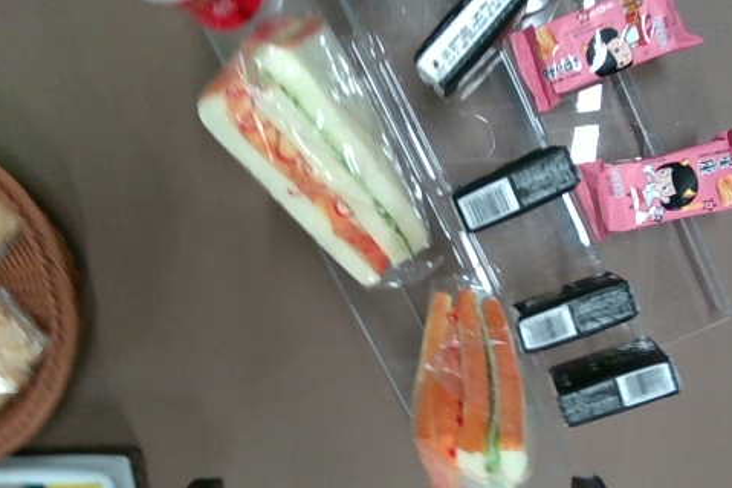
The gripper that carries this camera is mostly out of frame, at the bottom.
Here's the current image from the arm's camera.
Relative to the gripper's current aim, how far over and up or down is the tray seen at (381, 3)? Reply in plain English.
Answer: To line the gripper up with the tray seen at (381, 3), it should move 3.7cm left and 22.5cm up.
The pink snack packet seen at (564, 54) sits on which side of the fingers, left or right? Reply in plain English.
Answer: Compared with the jaws, the pink snack packet seen at (564, 54) is off to the right.
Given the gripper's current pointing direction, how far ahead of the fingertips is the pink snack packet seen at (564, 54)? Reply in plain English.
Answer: Along where the gripper points, the separation between its tips and the pink snack packet seen at (564, 54) is 27.0cm.
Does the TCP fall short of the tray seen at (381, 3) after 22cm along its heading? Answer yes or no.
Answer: yes
